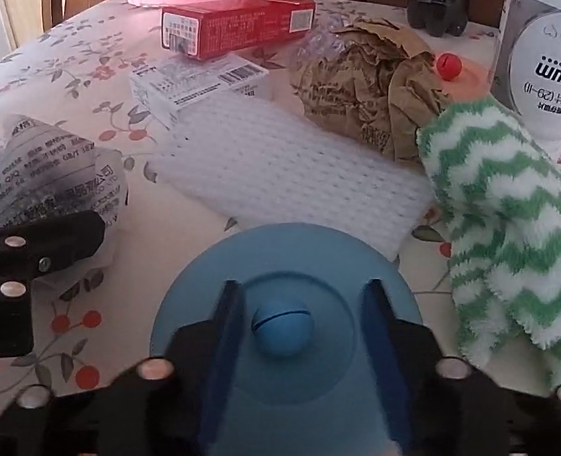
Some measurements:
Range to pixel (211, 40)?
244 millimetres

Calculate the distance from pixel (492, 407) to pixel (346, 227).
110 millimetres

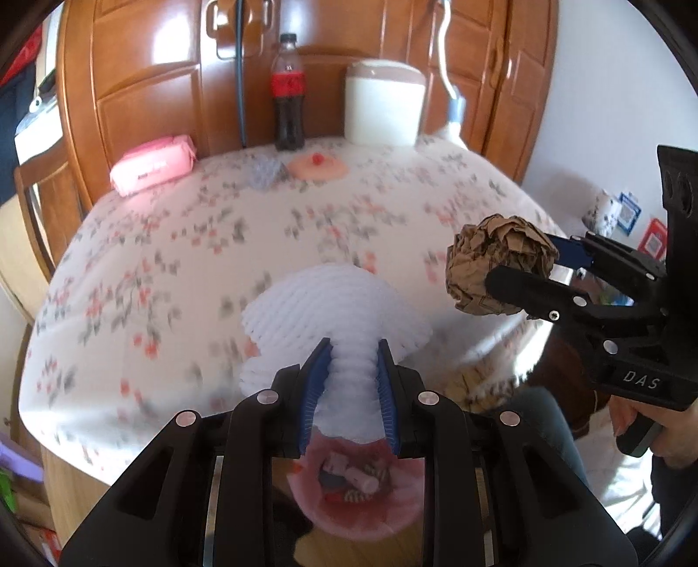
Range to pixel (492, 188)?
415 millimetres

Calculate the distance from pixel (494, 434) to pixel (199, 304).
227 millimetres

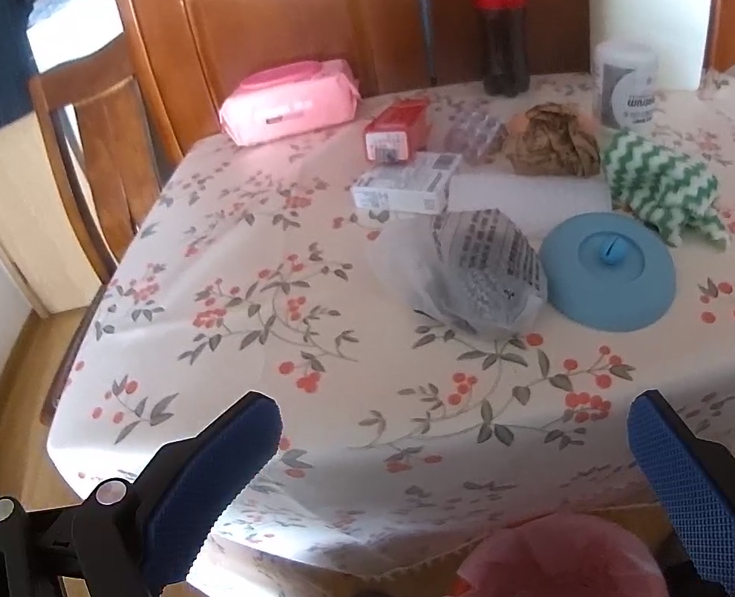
Range to pixel (384, 86)?
580 millimetres

Calculate the distance from pixel (530, 458) to pixel (635, 25).
512 millimetres

